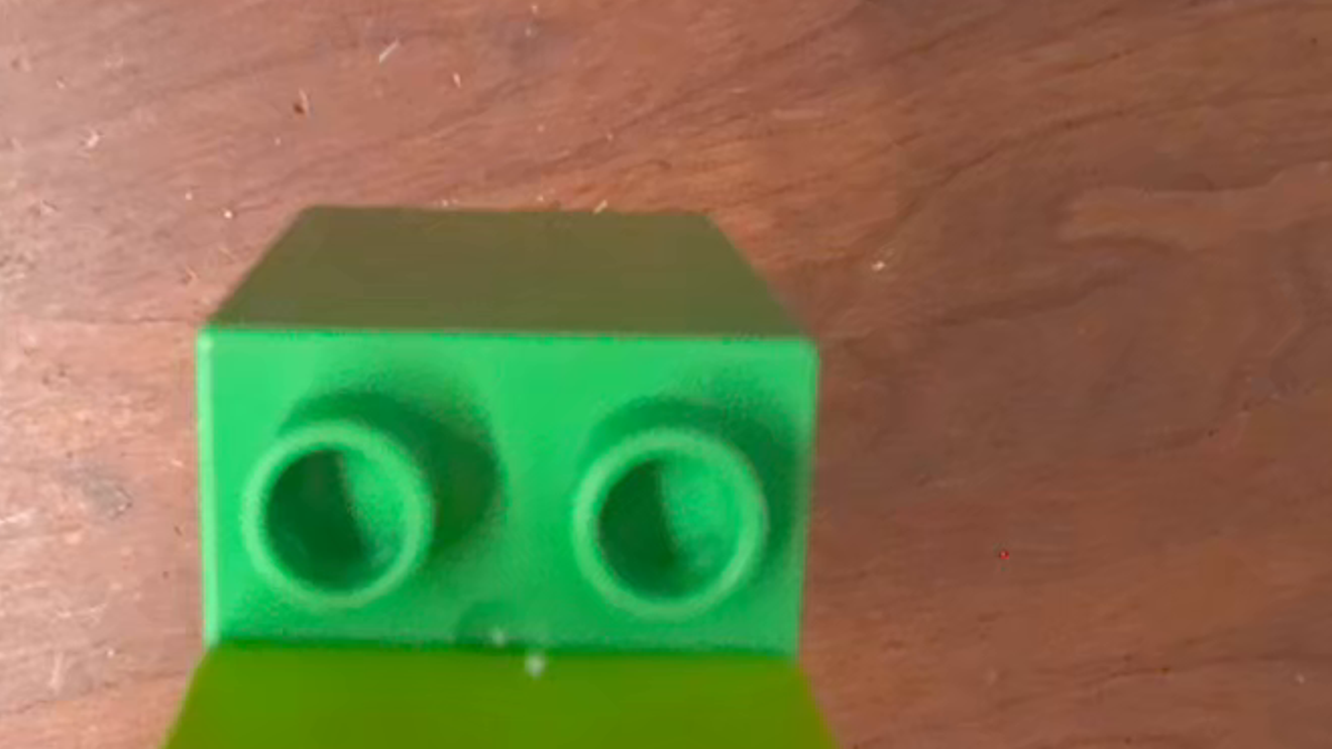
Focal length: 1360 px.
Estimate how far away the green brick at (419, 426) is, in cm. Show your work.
Actual size ~ 3.8 cm
Edges: (201, 422), (810, 435)
Size in pixels = sqrt((810 - 201)**2 + (435 - 422)**2) = 609 px
Depth = focal length * actual size / size in pixels = 1360 * 3.8 / 609 = 8.5 cm
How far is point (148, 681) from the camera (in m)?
0.223
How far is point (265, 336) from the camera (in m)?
0.085
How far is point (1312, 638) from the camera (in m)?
0.214
